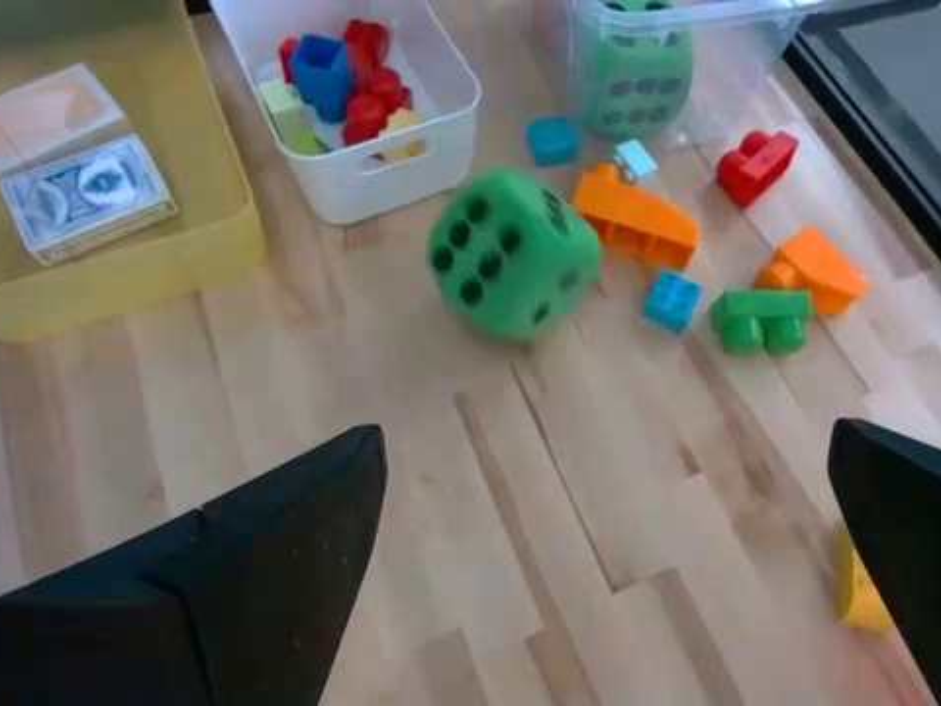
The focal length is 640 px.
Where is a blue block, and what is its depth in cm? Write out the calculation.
Pixel: (320, 57)
Edges: (294, 82), (351, 76)
Size in the image = √((351 − 294)² + (82 − 76)²) = 57 px
Physical size ≈ 4.1 cm
Depth = focal length × physical size / size in the image = 640 × 4.1 / 57 = 46.0 cm
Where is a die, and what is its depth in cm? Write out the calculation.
Pixel: (512, 246)
Edges: (447, 209), (578, 306)
Size in the image = √((578 − 447)² + (306 − 209)²) = 163 px
Physical size ≈ 9.9 cm
Depth = focal length × physical size / size in the image = 640 × 9.9 / 163 = 38.9 cm
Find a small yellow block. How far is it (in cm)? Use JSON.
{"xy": [865, 614], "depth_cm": 37.3}
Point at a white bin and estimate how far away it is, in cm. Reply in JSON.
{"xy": [355, 187], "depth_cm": 43.3}
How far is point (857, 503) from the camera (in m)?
0.099
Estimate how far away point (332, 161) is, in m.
0.399
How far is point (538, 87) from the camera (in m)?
0.550
